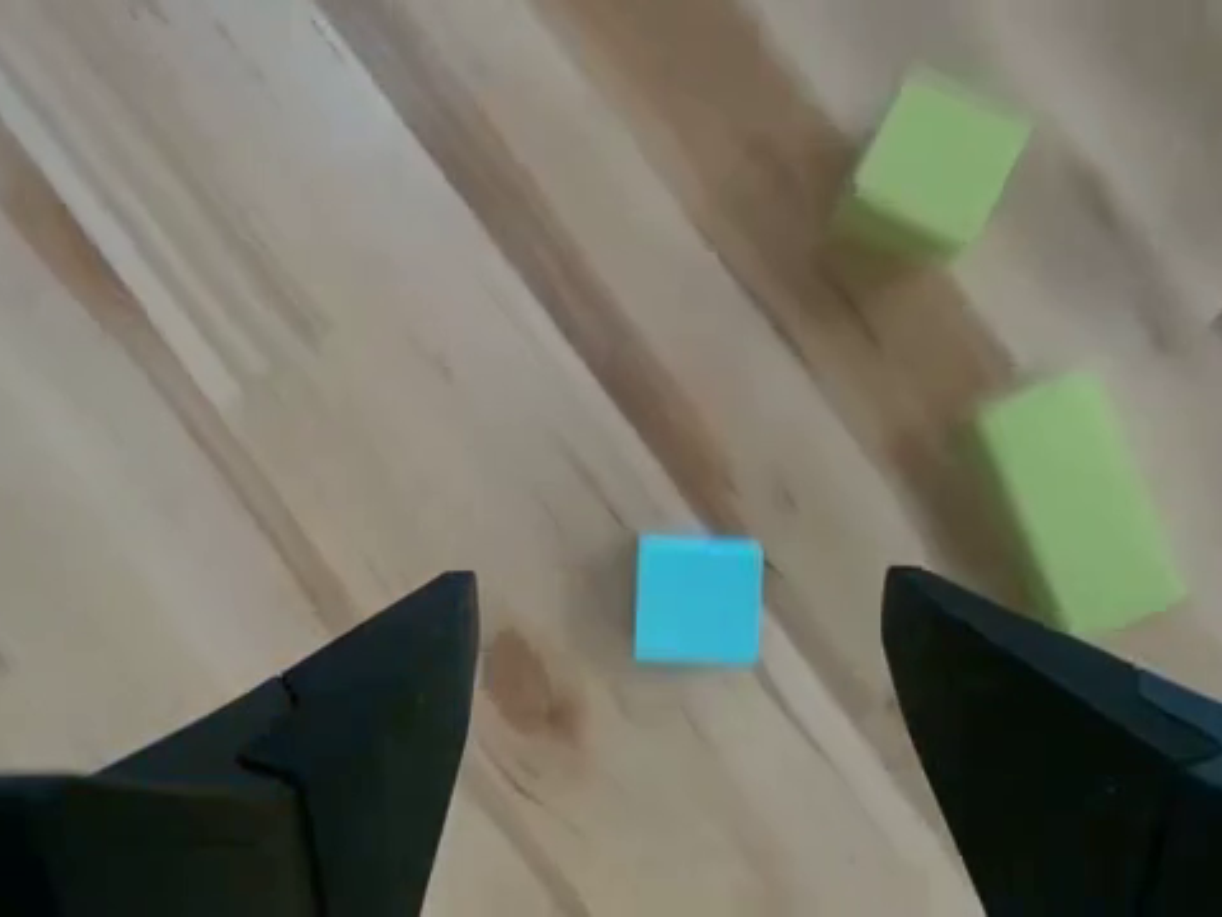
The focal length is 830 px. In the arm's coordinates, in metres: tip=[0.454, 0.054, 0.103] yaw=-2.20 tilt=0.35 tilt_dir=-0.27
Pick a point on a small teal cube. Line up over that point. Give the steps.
Small teal cube: at (696, 604)
Going straight down, the gripper lands at: (704, 519)
Gap right in the picture ≈ -0.002 m
Gap up in the picture ≈ -0.020 m
Picture right, in the arm's axes = (cos(yaw), sin(yaw)) = (cos(-2.20), sin(-2.20)) = (-0.589, -0.808)
Picture up, in the arm's axes = (-sin(yaw), cos(yaw)) = (0.808, -0.589)
Move = gap right × picture right + gap up × picture up = -0.002 × (-0.589, -0.808) + (-0.020) × (0.808, -0.589) = (-0.015, 0.013) m
New position = tip + move = (0.454, 0.054) + (-0.015, 0.013) = (0.439, 0.067) m
Distance to move = √((-0.015)² + 0.013²) = 0.01985 m
Already lined up (within 0.02 m)? 0.01985 < 0.02, so yes
